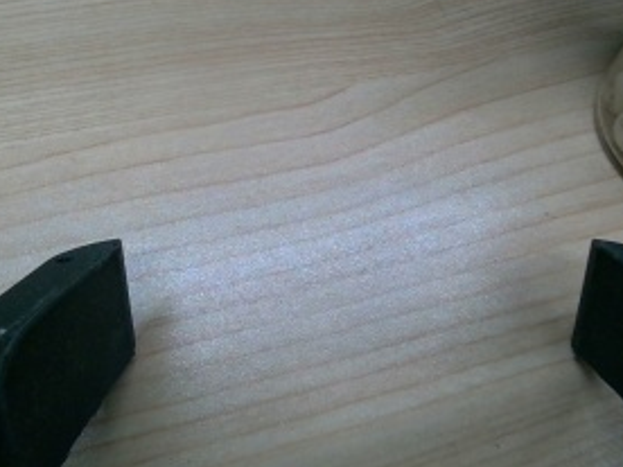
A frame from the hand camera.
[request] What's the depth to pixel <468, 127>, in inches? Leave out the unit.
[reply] 6.3
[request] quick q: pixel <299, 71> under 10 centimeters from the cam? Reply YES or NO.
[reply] NO
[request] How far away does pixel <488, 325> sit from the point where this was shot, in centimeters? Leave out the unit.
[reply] 13.2
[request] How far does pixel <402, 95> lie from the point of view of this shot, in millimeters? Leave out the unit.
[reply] 165
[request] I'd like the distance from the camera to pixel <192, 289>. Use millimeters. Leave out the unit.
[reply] 133
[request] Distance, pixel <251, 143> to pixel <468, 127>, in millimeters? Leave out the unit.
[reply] 70
